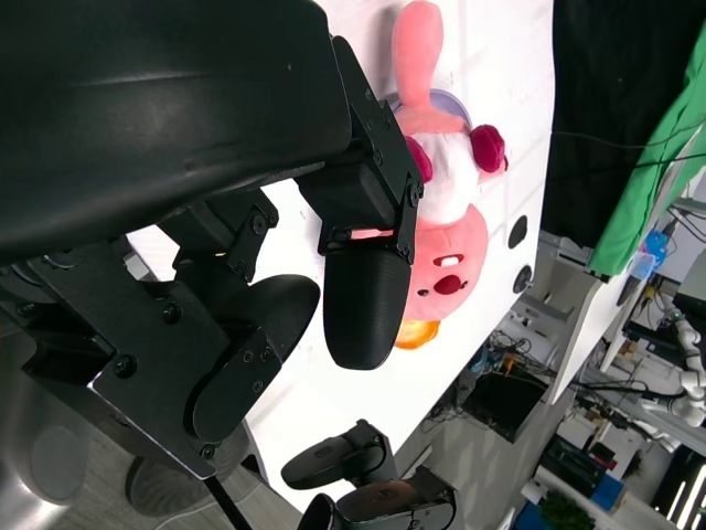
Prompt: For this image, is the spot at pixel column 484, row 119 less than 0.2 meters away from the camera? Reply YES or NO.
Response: NO

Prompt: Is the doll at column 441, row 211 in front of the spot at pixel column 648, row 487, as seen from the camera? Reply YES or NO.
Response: YES

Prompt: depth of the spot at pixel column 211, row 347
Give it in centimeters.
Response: approximately 9.2 centimeters

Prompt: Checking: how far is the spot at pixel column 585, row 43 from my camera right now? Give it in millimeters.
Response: approximately 756 millimeters

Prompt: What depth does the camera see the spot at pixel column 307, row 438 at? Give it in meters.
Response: approximately 0.494 meters

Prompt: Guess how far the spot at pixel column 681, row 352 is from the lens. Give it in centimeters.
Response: approximately 216.5 centimeters

